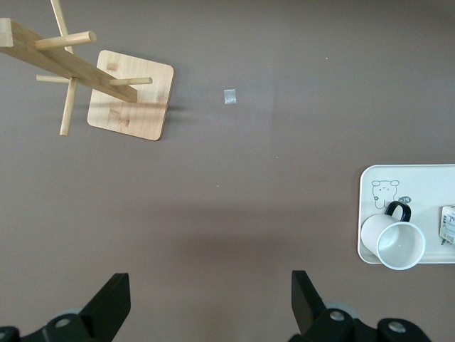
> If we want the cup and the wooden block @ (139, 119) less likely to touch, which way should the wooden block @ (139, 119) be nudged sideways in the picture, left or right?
left
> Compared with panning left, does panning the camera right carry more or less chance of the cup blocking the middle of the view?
more
